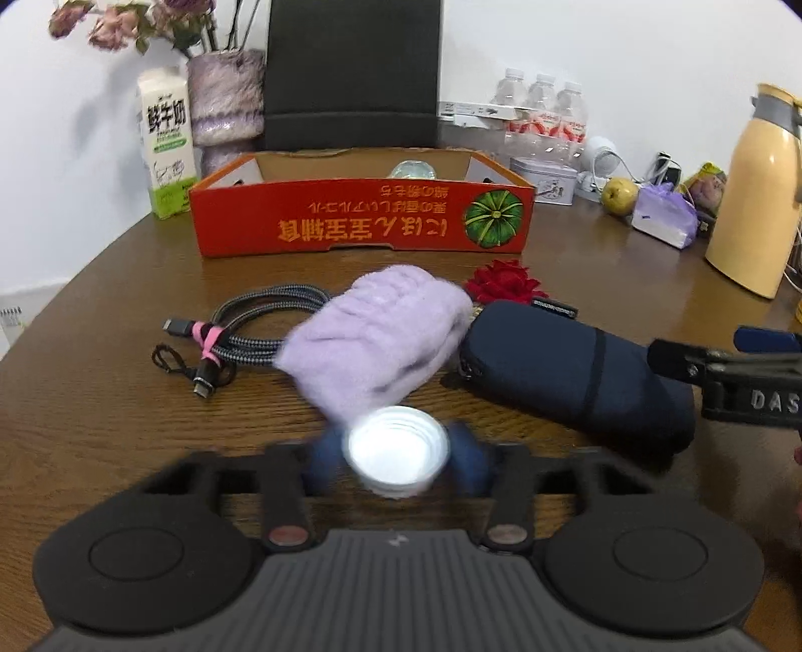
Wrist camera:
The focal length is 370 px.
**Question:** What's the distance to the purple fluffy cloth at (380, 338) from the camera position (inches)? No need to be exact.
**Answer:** about 7 in

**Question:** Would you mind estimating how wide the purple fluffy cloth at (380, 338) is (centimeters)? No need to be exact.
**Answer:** about 6 cm

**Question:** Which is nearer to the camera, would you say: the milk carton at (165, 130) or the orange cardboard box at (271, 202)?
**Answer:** the orange cardboard box

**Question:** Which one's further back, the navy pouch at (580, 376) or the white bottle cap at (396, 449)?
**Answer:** the navy pouch

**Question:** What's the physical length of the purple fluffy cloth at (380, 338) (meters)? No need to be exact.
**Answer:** about 0.09 m

